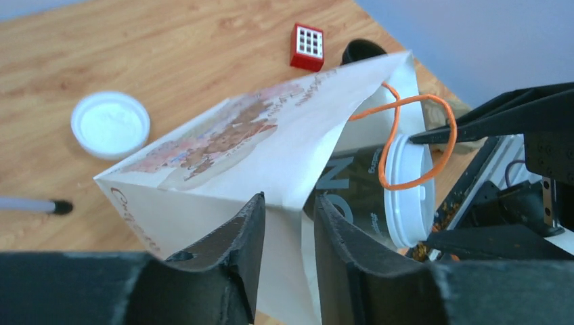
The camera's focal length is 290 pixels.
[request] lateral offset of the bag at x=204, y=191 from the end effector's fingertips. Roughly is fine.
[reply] left: 6cm
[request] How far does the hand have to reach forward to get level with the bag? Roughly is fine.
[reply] 3cm
